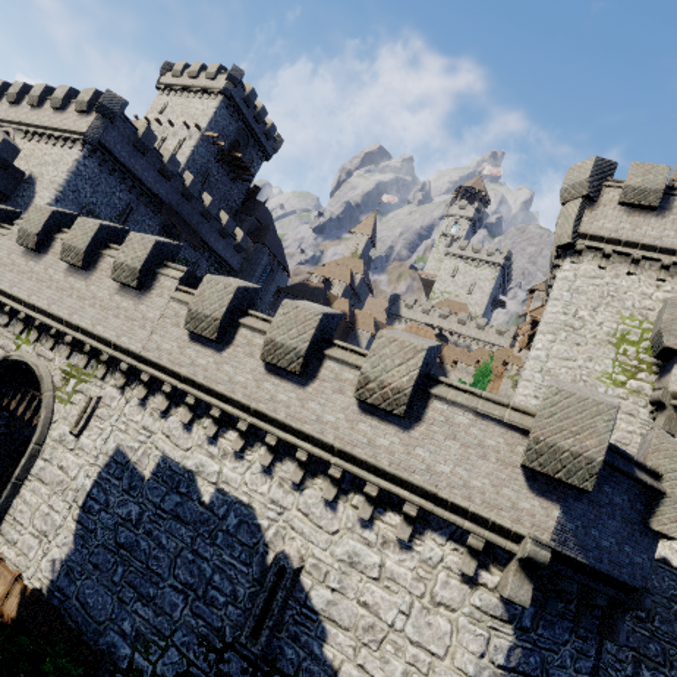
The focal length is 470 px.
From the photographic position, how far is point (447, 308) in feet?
253

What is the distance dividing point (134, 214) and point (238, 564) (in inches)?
1246

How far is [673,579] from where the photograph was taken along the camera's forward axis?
13.7m

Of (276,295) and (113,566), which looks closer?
(113,566)

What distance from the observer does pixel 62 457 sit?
1491 centimetres

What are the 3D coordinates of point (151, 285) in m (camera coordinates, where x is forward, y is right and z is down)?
(15.64, -6.40, -1.83)

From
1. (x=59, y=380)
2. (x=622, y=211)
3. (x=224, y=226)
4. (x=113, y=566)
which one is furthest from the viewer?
(x=224, y=226)

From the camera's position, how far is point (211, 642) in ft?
38.1

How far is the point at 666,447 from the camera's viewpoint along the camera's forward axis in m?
11.4

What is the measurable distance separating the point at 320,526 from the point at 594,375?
12.2 m

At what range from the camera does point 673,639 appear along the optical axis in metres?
13.1

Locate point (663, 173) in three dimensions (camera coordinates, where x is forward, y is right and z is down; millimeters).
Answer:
(18961, 12722, -6507)

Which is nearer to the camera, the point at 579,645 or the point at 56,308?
the point at 579,645

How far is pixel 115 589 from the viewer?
506 inches

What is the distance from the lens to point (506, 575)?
10.1 m

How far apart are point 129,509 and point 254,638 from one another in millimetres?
5163

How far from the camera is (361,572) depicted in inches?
440

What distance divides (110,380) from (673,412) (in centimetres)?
1827

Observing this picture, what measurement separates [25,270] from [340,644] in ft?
57.0

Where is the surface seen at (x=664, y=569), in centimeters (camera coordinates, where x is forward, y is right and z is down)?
(1397, 919, 652)

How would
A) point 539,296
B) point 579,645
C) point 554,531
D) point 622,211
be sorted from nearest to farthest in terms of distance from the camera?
point 554,531 < point 579,645 < point 622,211 < point 539,296

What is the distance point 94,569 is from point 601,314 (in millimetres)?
19513

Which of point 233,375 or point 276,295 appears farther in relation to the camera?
point 276,295
